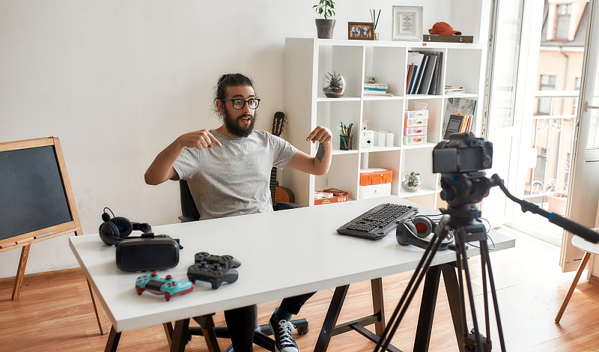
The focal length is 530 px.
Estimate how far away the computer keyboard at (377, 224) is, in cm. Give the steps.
Endpoints: (337, 231), (417, 210)
Physical span: about 31.8 cm
Span in pixels = sqrt((417 - 337)^2 + (231 - 210)^2) = 83 px
Depth = focal length * physical span / span in pixels = 530 * 31.8 / 83 = 203.1 cm
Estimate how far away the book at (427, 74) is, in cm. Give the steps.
Endpoints: (433, 54), (422, 94)
Physical span: about 30.5 cm
Span in pixels = sqrt((433 - 422)^2 + (94 - 54)^2) = 41 px
Depth = focal length * physical span / span in pixels = 530 * 30.5 / 41 = 394.3 cm
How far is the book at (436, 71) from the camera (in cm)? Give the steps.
Endpoints: (437, 51), (434, 95)
Physical span: about 32.2 cm
Span in pixels = sqrt((437 - 434)^2 + (95 - 51)^2) = 44 px
Depth = focal length * physical span / span in pixels = 530 * 32.2 / 44 = 387.9 cm
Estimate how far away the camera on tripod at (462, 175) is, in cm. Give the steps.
Endpoints: (459, 133), (459, 206)
Physical span: about 17.7 cm
Span in pixels = 206 - 133 = 73 px
Depth = focal length * physical span / span in pixels = 530 * 17.7 / 73 = 128.5 cm
